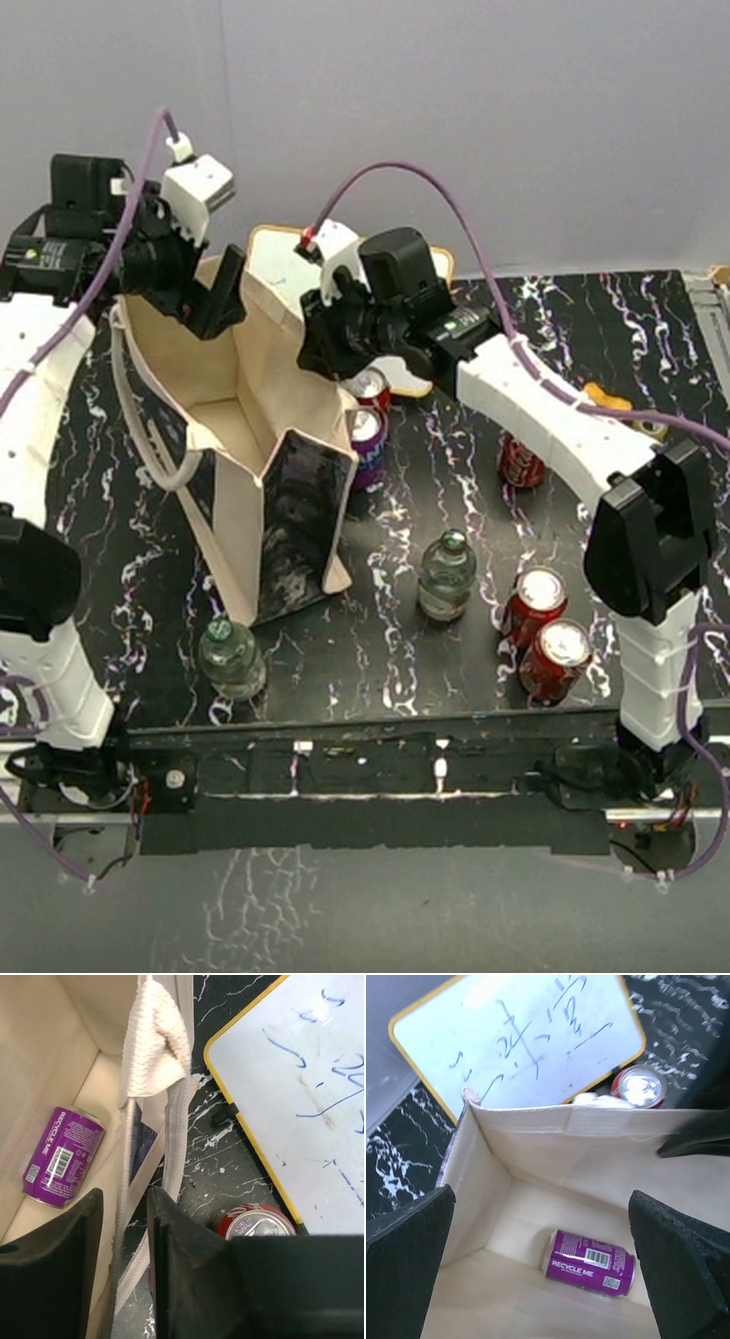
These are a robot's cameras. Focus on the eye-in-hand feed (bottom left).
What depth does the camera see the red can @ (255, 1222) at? 23.6 cm
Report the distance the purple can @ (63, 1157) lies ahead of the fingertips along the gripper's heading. 13.2 cm
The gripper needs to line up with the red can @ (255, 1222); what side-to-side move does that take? right 9.9 cm
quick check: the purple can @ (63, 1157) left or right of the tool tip left
